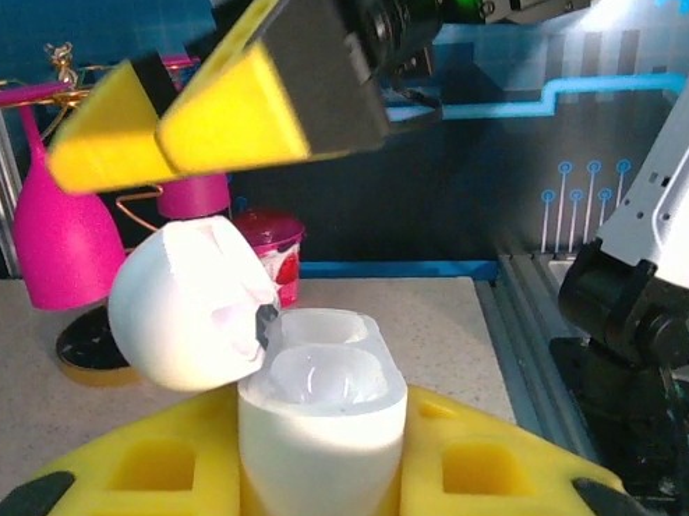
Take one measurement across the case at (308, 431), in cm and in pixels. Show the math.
Actual span ≈ 2.0 cm
Endpoints: (239, 431), (403, 431)
Apparent span = 403 - 239 = 164 px
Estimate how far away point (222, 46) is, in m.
0.163
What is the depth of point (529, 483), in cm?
6.1
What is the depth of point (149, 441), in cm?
6.9
